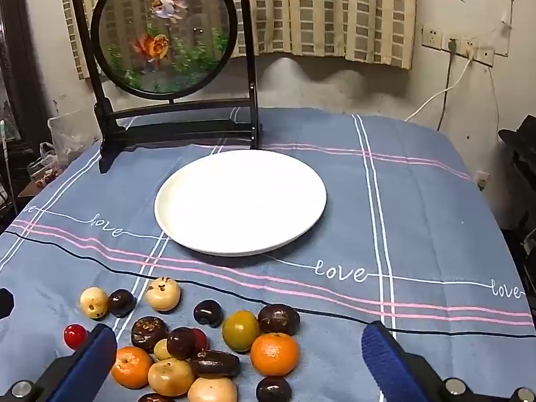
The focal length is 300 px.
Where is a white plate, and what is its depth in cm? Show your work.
Position in the image: (234, 203)
Edge pixels: (154, 202), (325, 202)
Apparent span = 325 − 154 = 171 px
Physical span ≈ 25.5 cm
Distance = focal length × physical span / apparent span = 300 × 25.5 / 171 = 44.7 cm
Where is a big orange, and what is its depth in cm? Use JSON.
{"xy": [274, 352], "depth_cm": 25.2}
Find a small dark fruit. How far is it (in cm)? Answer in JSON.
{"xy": [274, 392], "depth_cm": 23.9}
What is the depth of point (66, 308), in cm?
34.1
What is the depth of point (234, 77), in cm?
108.7
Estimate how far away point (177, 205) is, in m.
0.460
